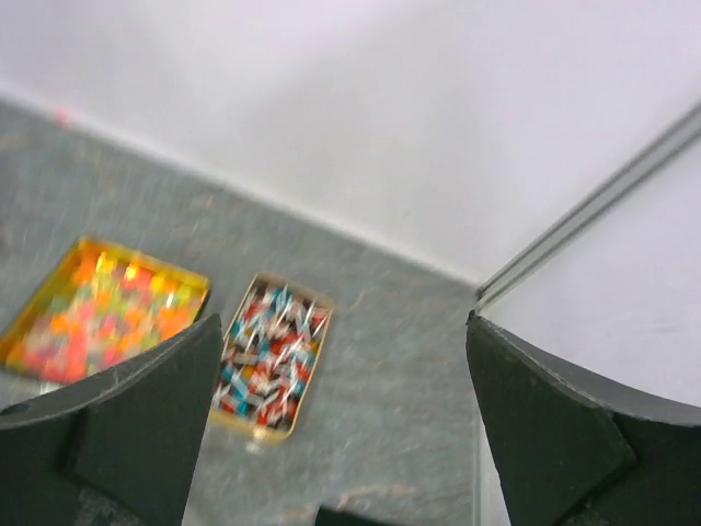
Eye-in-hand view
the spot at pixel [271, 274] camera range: 64.5 cm.
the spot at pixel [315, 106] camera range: 58.6 cm.
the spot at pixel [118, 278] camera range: 55.1 cm.
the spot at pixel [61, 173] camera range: 61.8 cm.
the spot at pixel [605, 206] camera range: 56.8 cm.
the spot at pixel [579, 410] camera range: 7.5 cm.
